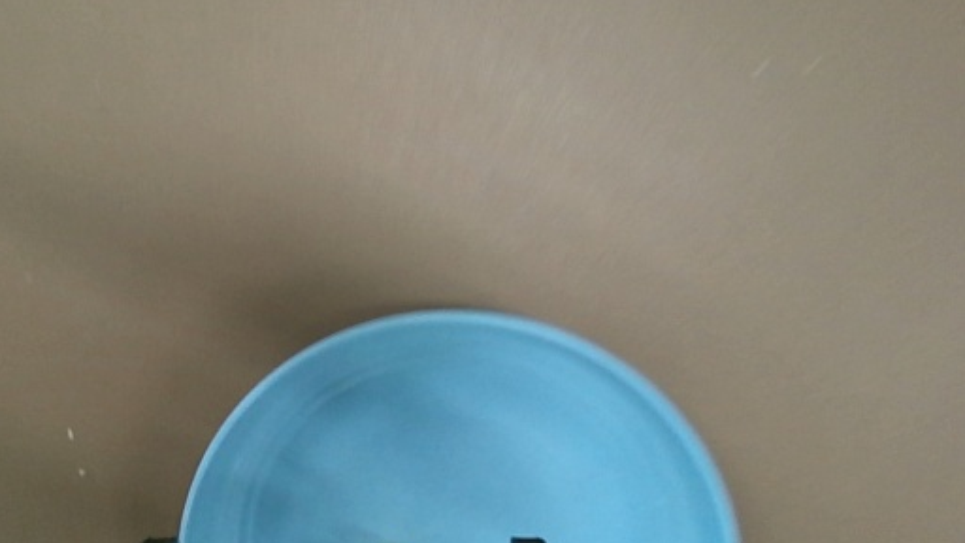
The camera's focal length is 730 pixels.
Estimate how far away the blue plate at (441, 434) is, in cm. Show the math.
True size ~ 19.2 cm
Edges: (183, 523), (734, 523)
Size in pixels = 734 - 183 = 551 px
Distance = focal length * true size / size in pixels = 730 * 19.2 / 551 = 25.4 cm
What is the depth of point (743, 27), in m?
0.250
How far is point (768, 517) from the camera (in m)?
0.272
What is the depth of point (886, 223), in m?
0.256
